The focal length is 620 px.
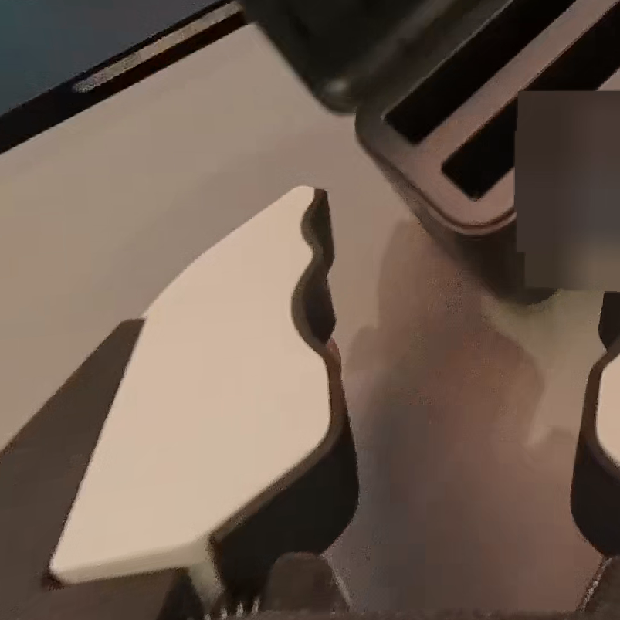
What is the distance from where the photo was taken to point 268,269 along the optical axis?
4.07 inches

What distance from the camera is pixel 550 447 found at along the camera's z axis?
0.140m

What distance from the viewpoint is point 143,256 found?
221 millimetres

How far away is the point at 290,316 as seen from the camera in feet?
0.309

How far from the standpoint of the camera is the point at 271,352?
0.292ft

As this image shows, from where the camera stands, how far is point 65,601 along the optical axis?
2.66 inches

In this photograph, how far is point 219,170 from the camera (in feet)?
0.718
